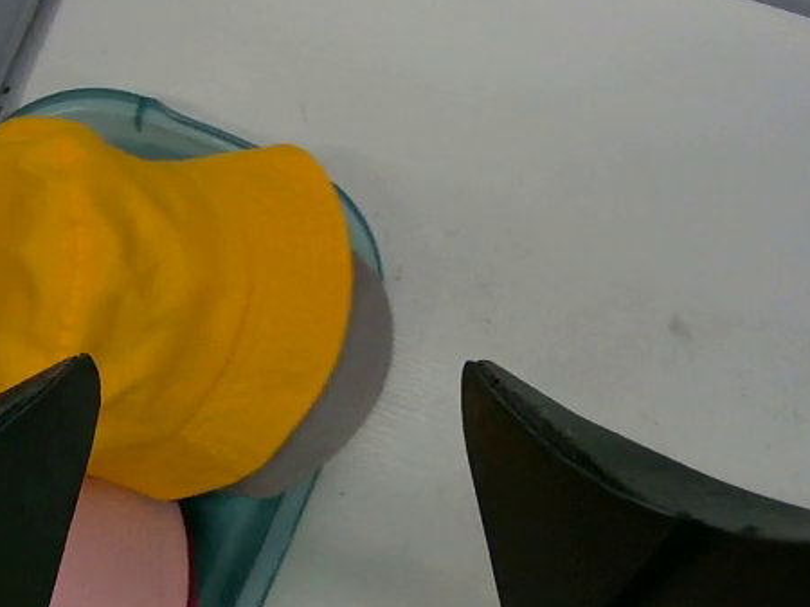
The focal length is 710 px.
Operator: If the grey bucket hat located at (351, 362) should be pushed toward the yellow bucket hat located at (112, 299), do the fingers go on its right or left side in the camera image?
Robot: Right.
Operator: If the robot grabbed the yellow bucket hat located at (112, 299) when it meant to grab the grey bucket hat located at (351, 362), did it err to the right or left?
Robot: Left.
